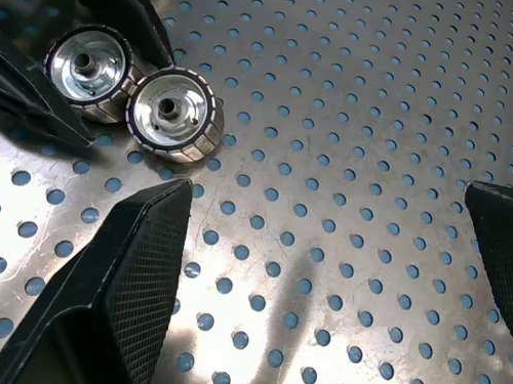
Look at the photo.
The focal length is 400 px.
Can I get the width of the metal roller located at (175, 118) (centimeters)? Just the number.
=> 4.3
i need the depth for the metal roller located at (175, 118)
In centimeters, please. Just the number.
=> 17.6
